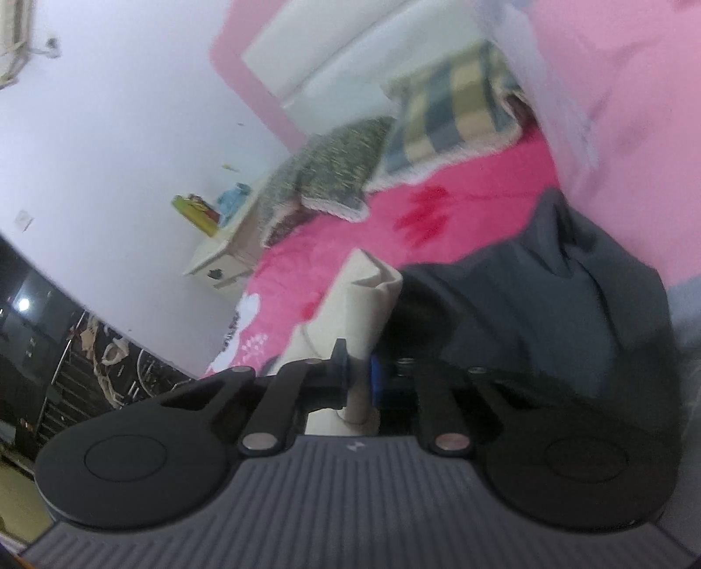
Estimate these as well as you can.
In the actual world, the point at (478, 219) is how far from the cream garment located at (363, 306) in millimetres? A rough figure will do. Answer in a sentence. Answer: That's roughly 292 mm.
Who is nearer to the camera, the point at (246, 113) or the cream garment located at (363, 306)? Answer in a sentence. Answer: The closer one is the cream garment located at (363, 306).
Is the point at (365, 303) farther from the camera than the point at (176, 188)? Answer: no
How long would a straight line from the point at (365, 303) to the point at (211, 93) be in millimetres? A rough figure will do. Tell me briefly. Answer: About 1170 mm, straight-line.
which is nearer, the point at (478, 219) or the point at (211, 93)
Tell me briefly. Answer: The point at (478, 219), I think.
